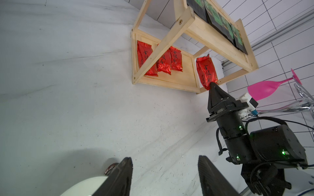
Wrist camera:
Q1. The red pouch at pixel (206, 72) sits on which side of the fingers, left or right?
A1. Right.

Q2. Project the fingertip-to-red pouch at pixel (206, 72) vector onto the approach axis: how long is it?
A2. Approximately 24.8 cm.

